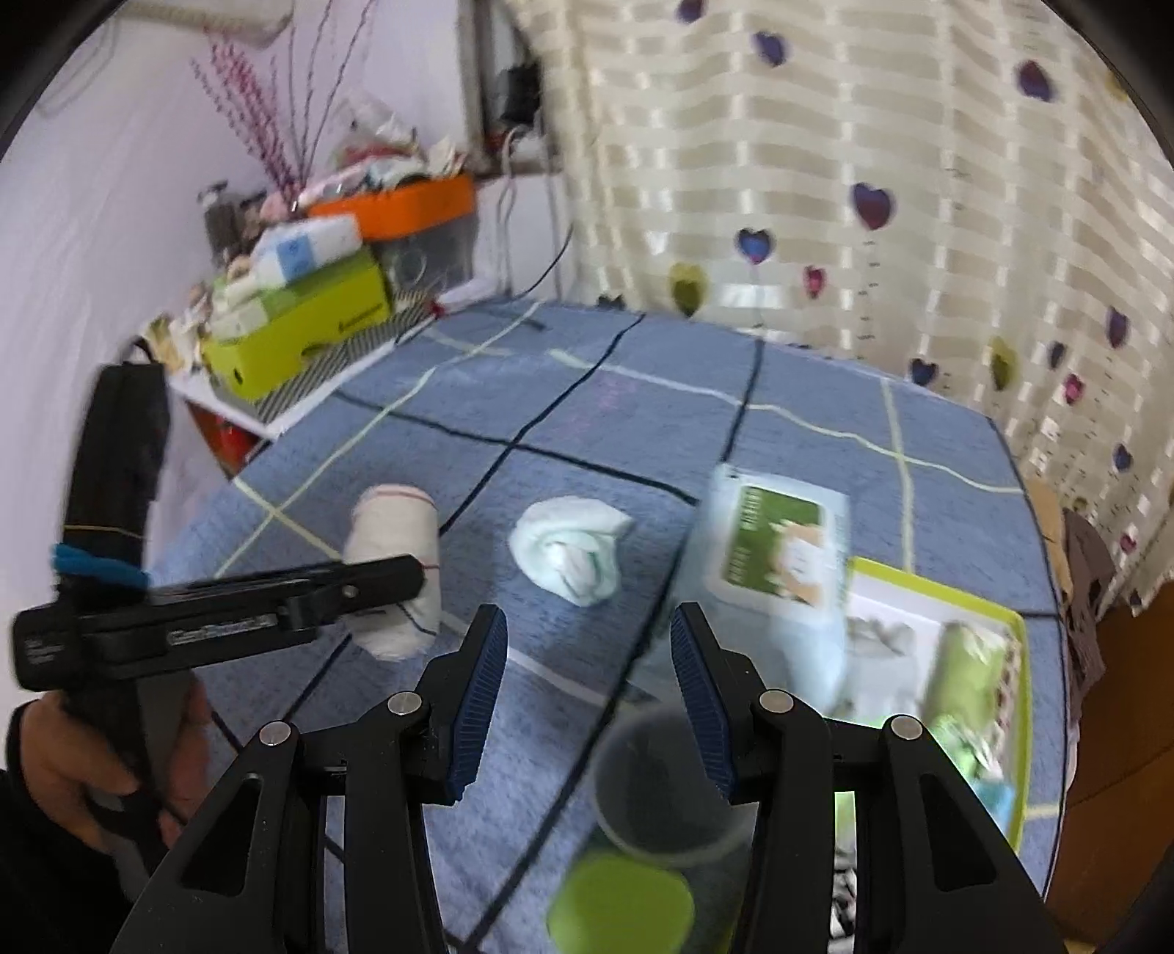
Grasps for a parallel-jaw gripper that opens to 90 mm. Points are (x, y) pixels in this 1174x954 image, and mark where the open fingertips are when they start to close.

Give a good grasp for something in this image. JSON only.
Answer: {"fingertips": [[503, 555], [632, 562]]}

